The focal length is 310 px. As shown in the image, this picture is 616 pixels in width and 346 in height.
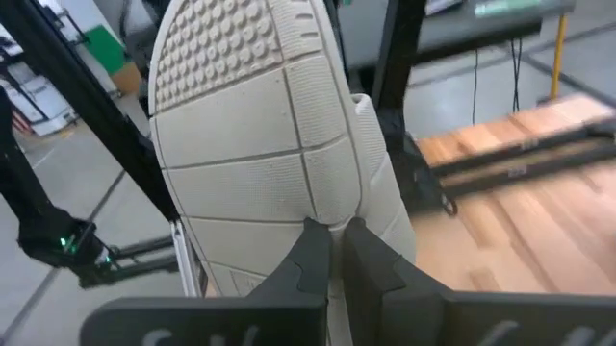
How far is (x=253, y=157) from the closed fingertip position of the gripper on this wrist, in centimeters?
3.9

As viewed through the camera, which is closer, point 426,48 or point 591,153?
point 591,153

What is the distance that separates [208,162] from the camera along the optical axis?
0.131 m

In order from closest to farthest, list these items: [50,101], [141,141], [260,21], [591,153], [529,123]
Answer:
[260,21], [141,141], [591,153], [529,123], [50,101]

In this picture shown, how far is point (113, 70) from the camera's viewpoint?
4267 mm

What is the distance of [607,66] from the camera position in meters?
2.093

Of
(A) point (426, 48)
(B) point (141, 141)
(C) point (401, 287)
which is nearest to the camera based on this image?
(C) point (401, 287)

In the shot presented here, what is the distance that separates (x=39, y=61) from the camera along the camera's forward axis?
0.332m

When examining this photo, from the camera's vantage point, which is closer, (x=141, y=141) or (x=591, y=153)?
(x=141, y=141)

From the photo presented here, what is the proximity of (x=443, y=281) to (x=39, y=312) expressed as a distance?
92.12 inches

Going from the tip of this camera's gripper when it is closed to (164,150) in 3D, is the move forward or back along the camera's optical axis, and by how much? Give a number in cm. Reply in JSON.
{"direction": "forward", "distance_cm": 4.2}

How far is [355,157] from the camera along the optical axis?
10.4cm

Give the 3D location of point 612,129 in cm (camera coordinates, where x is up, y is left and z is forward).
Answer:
(7.5, -50.3, 50.7)

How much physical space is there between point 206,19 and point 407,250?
124 millimetres

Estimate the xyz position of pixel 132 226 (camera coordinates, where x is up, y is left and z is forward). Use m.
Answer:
(-0.382, 1.289, 2.292)

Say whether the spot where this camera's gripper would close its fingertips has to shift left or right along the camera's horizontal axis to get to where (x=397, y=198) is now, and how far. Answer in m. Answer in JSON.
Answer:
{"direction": "right", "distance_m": 0.029}

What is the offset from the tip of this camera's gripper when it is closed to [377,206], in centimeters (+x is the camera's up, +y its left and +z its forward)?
(0.6, -1.7, 1.1)

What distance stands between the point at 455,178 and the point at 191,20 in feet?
1.743

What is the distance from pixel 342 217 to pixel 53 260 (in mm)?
646

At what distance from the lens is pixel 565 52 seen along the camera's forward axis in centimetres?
237.6

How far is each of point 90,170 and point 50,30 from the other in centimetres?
352.3

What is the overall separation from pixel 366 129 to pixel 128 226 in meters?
2.597

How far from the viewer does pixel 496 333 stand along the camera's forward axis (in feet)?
0.117

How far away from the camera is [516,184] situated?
504 mm

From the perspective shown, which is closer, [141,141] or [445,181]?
[141,141]

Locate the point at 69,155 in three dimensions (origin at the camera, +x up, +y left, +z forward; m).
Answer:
(0.240, 2.888, 3.763)

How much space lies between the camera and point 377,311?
0.064m
